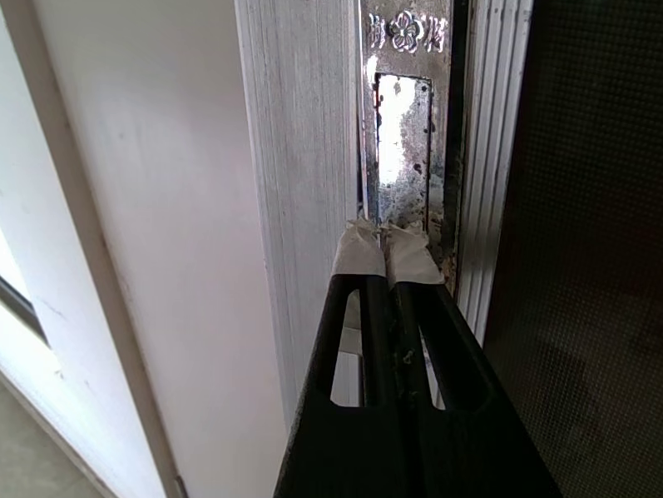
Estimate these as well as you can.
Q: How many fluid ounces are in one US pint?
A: There are 16 US fluid ounces in one US pint.
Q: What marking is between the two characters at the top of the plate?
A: There is a raised flower design with rounded petals.
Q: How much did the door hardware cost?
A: I can't tell its price from the photo.
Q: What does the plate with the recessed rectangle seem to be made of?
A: It seems to be made of shiny metal.
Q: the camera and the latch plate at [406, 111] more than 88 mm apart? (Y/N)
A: Y
